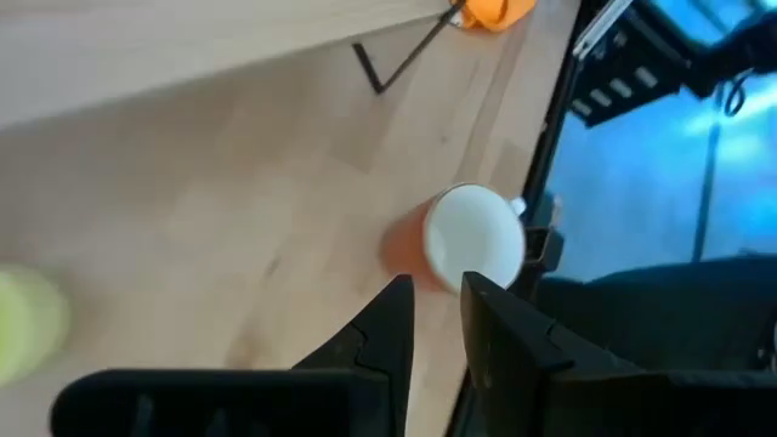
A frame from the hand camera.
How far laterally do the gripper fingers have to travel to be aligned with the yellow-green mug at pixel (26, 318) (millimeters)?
From here, 214 millimeters to the left.
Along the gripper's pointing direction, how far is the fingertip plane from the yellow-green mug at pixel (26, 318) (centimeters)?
9 centimeters.
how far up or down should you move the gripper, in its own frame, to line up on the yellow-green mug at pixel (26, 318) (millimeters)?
Move the gripper 68 millimeters down.
